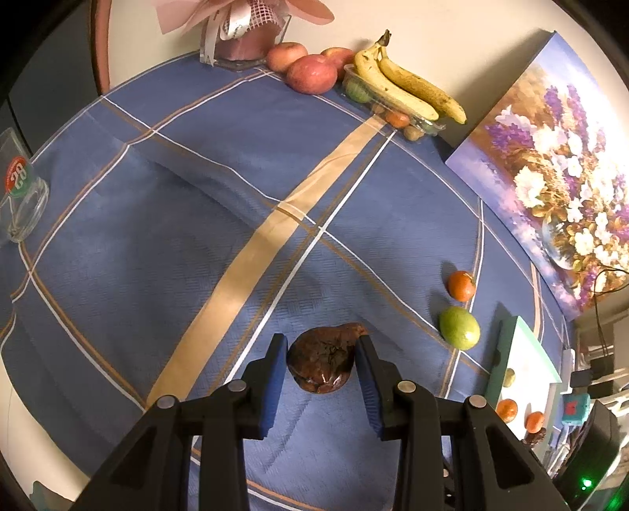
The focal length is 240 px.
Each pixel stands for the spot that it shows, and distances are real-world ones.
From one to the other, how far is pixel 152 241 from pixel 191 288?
56 millimetres

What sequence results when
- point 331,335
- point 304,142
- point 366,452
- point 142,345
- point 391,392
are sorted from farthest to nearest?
point 304,142
point 366,452
point 142,345
point 331,335
point 391,392

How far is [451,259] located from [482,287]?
70mm

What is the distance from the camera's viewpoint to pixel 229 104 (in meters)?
0.24

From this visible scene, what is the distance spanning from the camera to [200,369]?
151 mm

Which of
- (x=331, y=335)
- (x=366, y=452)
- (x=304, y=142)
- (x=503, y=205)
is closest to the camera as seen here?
(x=331, y=335)

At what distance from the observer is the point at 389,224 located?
248 millimetres

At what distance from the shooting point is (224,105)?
0.785 ft

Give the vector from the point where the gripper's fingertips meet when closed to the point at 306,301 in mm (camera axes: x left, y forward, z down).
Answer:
(10, 63, -14)

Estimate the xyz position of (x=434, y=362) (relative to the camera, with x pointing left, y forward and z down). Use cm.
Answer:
(-11.8, 21.5, 8.8)

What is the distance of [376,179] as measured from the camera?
26.6 cm

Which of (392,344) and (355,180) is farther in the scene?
(355,180)

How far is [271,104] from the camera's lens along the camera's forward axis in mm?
264

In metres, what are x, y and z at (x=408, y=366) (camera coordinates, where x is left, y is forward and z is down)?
(-0.085, 0.205, 0.085)

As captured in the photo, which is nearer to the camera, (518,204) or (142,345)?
(142,345)

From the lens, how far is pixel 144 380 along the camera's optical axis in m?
0.13

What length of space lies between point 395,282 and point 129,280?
240 millimetres

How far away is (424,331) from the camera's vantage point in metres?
0.22

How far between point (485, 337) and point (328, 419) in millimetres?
228

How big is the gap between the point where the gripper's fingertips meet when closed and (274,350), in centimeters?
3.7

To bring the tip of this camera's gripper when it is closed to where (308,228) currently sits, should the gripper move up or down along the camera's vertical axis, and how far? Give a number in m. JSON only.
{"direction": "up", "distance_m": 0.078}

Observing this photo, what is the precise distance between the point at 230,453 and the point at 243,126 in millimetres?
298

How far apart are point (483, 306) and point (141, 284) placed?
0.38 m

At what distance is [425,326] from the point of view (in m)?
0.22

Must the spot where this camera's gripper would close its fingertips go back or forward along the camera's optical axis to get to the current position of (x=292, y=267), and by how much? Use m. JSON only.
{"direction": "forward", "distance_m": 0.068}

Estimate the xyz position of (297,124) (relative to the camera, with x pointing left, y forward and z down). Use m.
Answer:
(0.026, 0.261, -0.192)

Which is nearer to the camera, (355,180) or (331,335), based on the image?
(331,335)
